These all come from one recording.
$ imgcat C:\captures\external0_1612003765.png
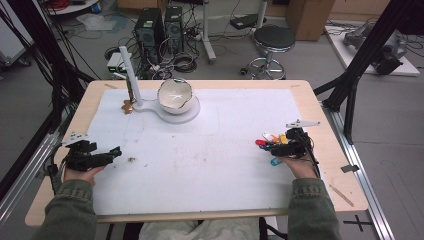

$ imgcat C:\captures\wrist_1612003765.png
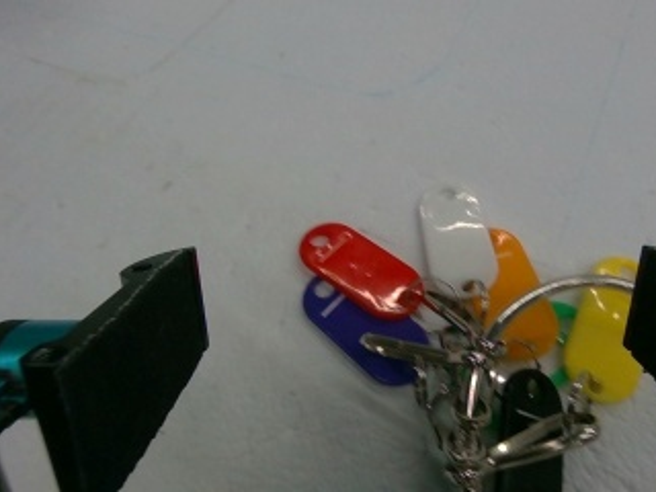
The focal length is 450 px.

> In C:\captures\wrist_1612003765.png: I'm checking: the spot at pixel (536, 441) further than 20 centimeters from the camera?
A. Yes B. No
B
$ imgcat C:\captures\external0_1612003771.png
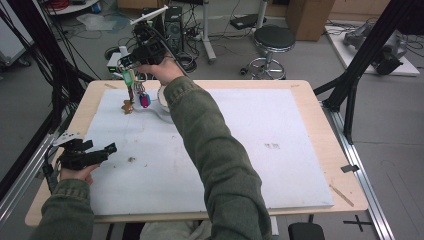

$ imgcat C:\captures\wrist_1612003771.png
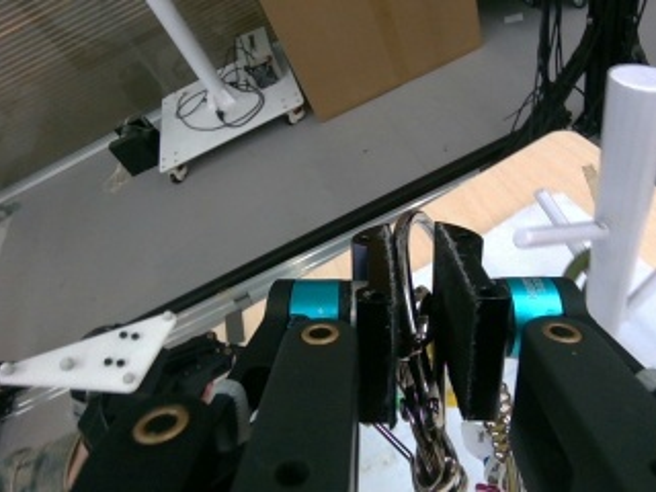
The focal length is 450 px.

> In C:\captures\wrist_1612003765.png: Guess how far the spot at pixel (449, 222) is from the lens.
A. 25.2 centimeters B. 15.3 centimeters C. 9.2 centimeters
B
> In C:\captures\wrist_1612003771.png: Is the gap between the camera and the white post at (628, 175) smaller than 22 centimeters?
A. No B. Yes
B
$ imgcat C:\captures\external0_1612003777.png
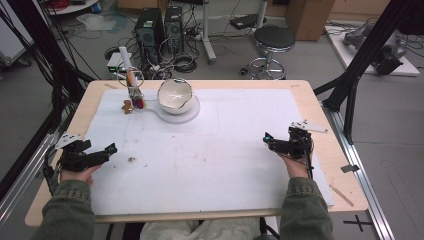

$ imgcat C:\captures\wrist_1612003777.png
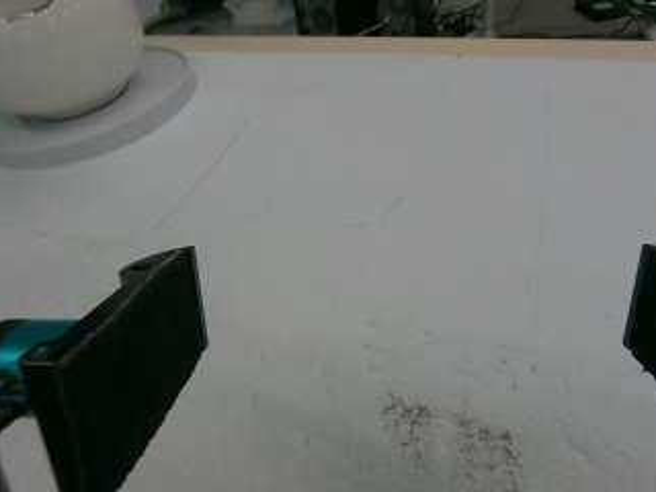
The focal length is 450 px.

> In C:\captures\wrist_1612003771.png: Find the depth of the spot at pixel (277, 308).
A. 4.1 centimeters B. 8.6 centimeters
B
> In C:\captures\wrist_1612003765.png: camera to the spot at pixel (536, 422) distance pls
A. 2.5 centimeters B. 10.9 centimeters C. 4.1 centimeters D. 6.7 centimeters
B
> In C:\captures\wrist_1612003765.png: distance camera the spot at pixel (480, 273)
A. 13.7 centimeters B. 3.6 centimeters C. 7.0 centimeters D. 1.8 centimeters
A
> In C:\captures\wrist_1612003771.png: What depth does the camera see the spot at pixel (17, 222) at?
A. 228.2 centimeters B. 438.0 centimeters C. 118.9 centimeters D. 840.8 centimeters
A
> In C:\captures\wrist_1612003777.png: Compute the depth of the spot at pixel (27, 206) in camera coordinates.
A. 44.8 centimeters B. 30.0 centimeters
B
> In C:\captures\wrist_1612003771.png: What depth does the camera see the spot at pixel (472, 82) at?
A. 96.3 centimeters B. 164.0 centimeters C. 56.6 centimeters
B
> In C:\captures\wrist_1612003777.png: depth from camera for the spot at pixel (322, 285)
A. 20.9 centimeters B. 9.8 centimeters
A
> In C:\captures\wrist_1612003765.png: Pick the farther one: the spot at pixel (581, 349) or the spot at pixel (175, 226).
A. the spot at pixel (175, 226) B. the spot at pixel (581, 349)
A
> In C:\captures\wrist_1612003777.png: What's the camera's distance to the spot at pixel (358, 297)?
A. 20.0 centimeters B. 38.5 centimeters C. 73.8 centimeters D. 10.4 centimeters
A
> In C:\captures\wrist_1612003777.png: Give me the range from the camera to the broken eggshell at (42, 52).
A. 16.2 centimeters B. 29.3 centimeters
B
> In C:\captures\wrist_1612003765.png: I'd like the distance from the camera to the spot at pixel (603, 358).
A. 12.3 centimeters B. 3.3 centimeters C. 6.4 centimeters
A
